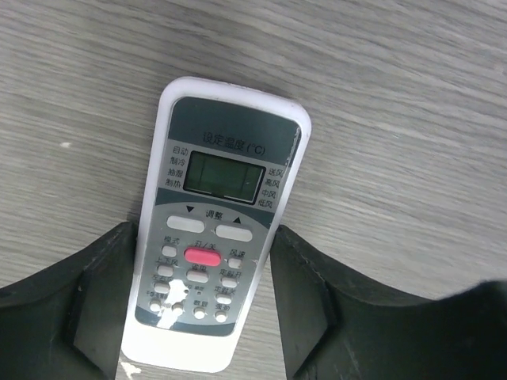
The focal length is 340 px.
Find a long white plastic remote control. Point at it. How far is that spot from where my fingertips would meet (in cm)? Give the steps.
Where the fingertips would meet: at (199, 233), depth ≈ 14.9 cm
Long white plastic remote control: at (233, 131), depth ≈ 11.5 cm
Ahead = object depth − fingertip depth = 11.5 − 14.9 = -3.4 cm
Right of the fingertips ≈ 1.2 cm
Down from the fingertips ≈ -3.9 cm
Straight-line distance = √(ahead² + right² + down²) = √((-3.4)² + 1.2² + (-3.9)²) = 5.3 cm
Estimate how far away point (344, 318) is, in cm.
6.9
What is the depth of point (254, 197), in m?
0.125
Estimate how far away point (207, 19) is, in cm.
11.9
